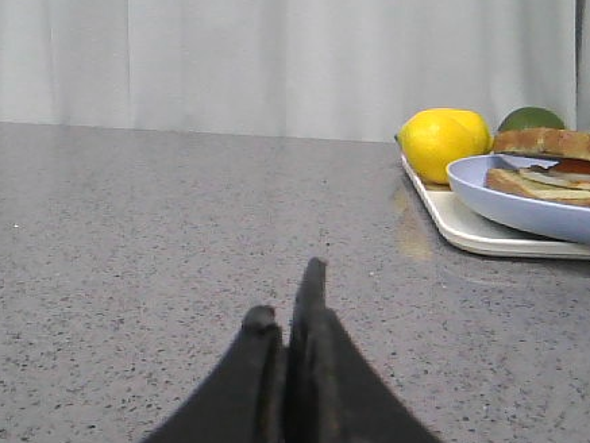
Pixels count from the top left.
(1) Where in the image do you see the yellow lemon, and how far from the camera (in mm)?
Solution: (444, 143), 581 millimetres
(2) Pixel (203, 432) and pixel (257, 45): distance, in mm? Roughly is fine.
Solution: 715 millimetres
